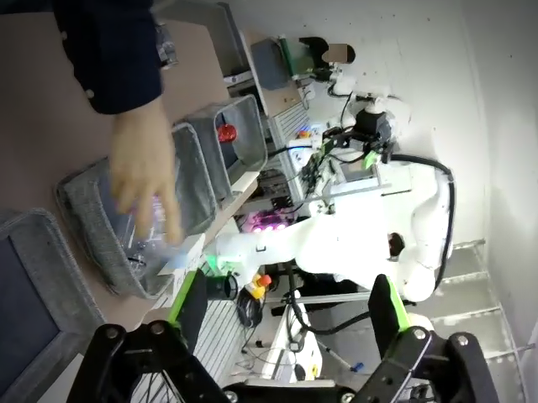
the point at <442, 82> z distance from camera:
2.57 m
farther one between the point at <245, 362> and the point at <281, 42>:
the point at <281, 42>
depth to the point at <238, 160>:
0.96 m
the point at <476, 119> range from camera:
2.59 m
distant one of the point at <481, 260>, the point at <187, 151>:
the point at <481, 260>
